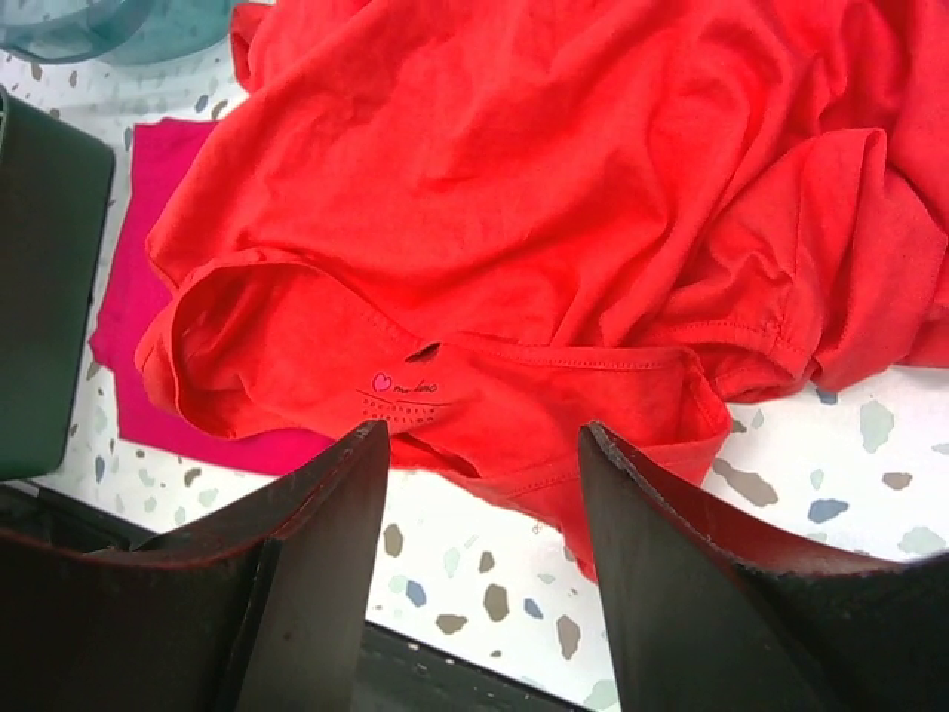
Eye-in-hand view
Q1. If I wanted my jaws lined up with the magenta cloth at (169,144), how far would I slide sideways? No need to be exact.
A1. Left by 0.23 metres.

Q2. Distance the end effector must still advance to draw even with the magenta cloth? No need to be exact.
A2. 0.31 metres.

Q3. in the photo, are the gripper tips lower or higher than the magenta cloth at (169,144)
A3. Lower.

